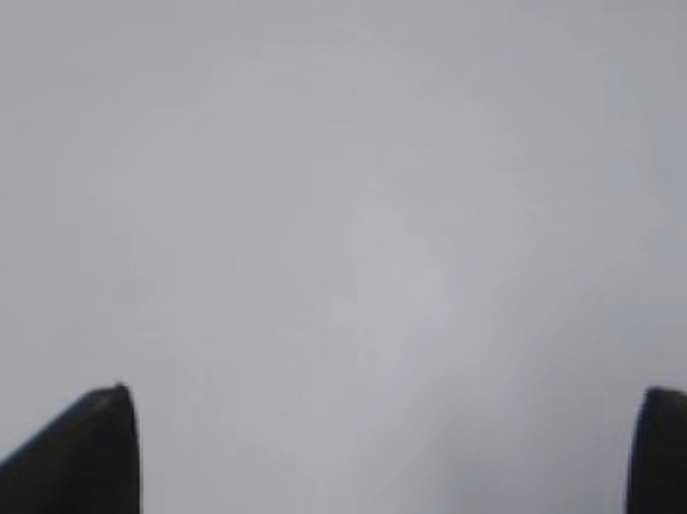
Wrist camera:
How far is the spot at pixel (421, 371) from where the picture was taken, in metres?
0.383 metres
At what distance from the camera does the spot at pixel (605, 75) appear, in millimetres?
392 millimetres
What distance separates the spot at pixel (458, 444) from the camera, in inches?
14.8 inches
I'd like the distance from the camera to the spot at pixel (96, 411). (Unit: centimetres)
11.0 centimetres
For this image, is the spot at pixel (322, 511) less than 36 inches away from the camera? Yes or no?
Yes
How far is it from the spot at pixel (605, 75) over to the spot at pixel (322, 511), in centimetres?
21.3 centimetres
